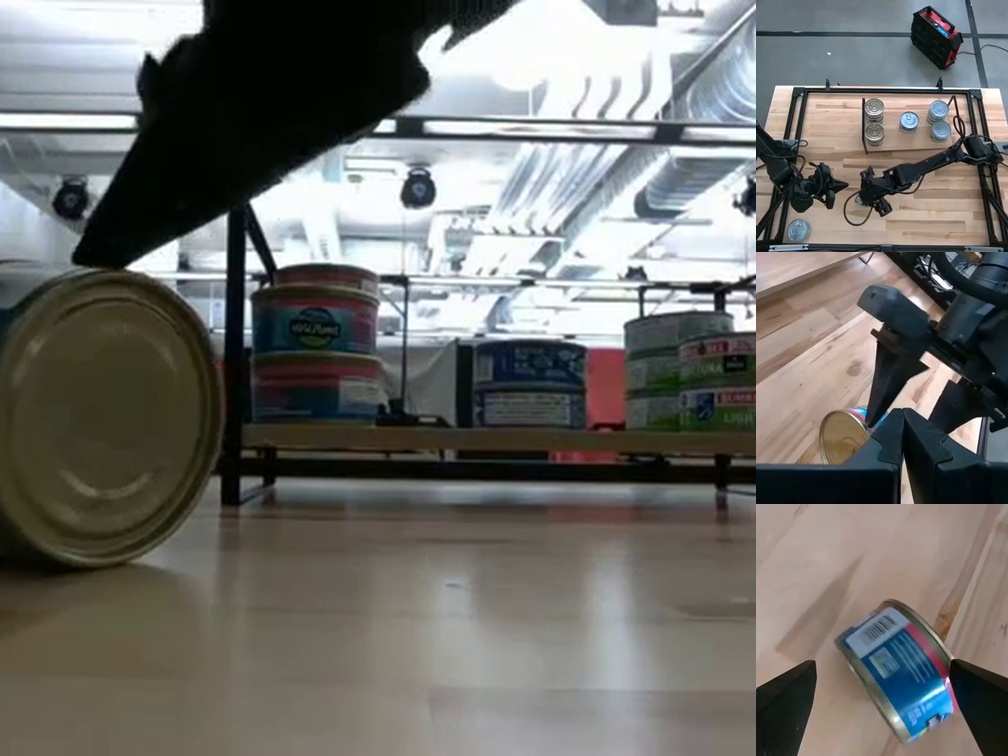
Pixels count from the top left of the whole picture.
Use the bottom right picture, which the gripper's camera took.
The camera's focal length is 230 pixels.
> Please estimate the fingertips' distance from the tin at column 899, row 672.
about 0.6 cm
